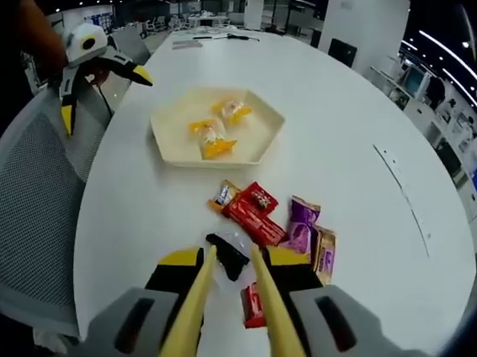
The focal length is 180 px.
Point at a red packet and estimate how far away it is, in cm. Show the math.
Position in the image: (254, 215)
Edge pixels: (246, 231), (260, 214)
Span in pixels = √((260 − 246)² + (231 − 214)²) = 22 px
Physical span ≈ 2.4 cm
Depth = focal length × physical span ÷ span in pixels = 180 × 2.4 ÷ 22 = 19.6 cm
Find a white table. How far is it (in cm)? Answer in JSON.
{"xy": [338, 118], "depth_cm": 37.0}
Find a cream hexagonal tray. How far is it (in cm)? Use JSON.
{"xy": [170, 144], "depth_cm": 25.9}
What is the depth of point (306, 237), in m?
0.168
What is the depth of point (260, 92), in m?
0.398
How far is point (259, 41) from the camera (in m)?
0.892
